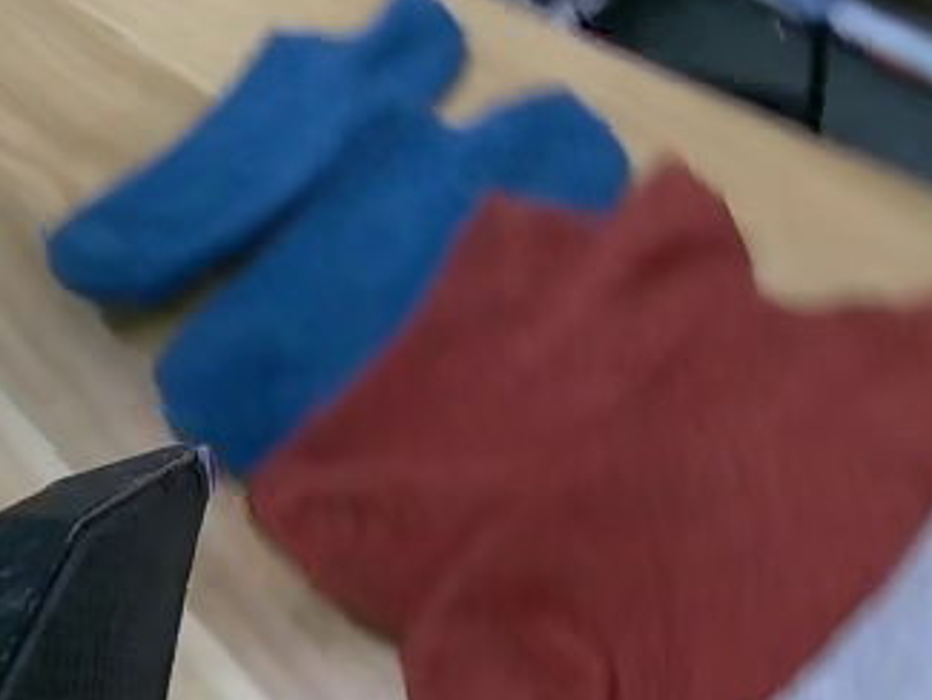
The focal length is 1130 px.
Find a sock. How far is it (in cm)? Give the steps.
Location: (222, 187)
Edges: (68, 288), (440, 5)
Span in pixels = √((440 - 68)² + (288 - 5)²) = 467 px
Actual span ≈ 17.7 cm
Depth = focal length × actual span / span in pixels = 1130 × 17.7 / 467 = 42.8 cm
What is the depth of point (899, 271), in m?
0.323
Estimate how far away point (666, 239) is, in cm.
33.8
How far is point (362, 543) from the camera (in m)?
0.287
